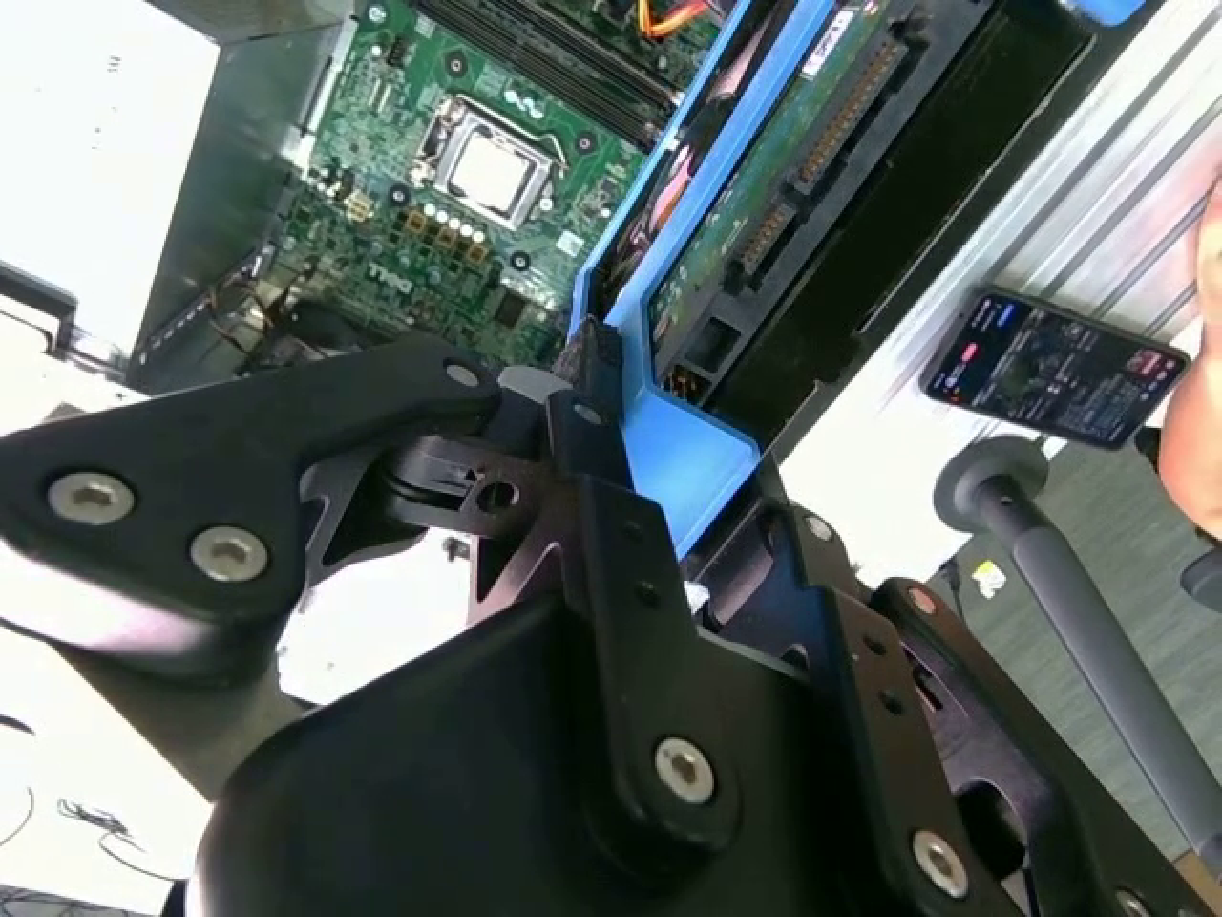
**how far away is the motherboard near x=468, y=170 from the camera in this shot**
40.1 centimetres

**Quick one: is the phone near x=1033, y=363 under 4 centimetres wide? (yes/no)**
no

